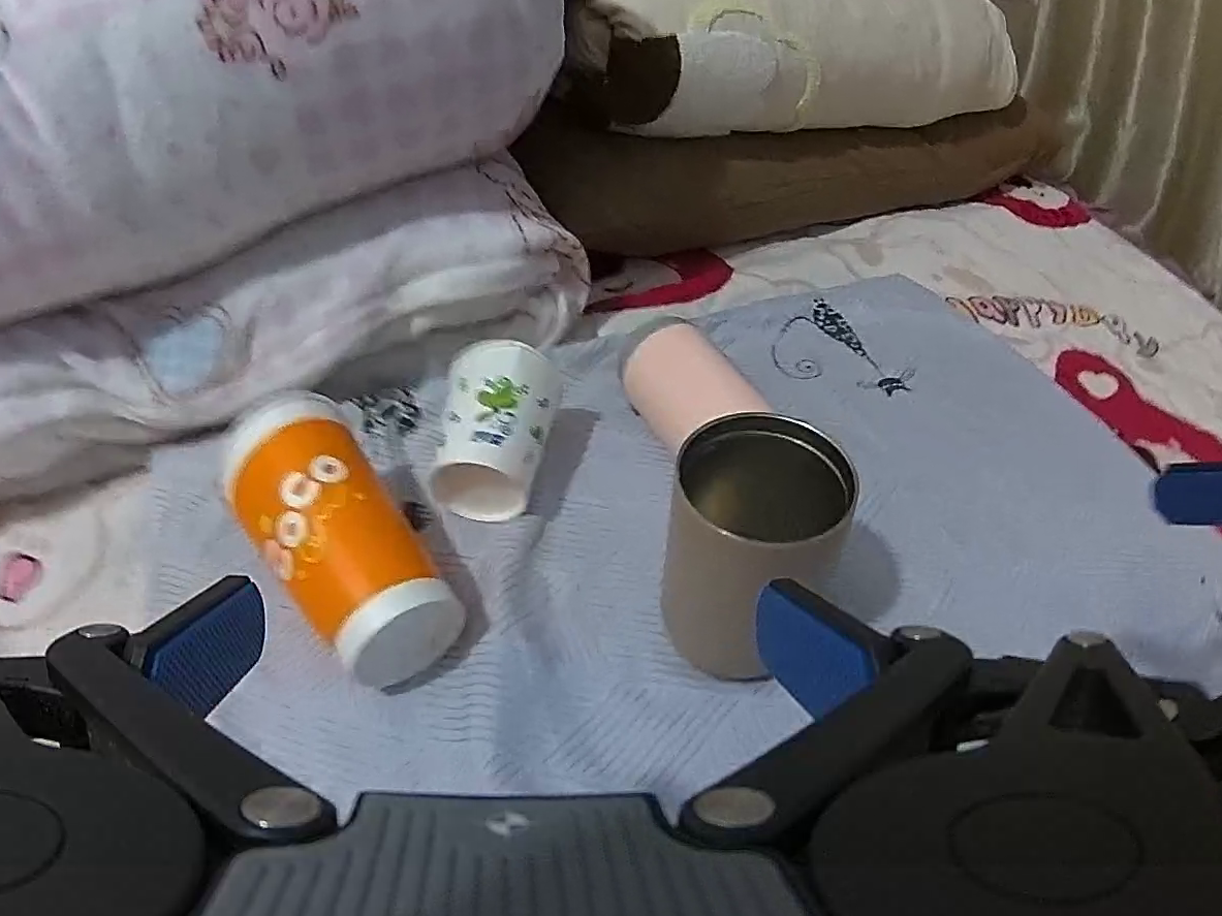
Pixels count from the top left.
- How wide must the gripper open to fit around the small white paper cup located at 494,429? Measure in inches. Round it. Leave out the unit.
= 2
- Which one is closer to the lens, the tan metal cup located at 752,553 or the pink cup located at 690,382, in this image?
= tan metal cup
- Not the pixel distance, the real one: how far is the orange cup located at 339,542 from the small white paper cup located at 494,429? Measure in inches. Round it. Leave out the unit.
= 4
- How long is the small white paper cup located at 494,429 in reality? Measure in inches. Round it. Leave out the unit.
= 4
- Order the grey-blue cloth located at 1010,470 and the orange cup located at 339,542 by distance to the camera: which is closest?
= orange cup
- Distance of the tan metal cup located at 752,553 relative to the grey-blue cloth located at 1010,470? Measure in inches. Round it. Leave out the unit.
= 10
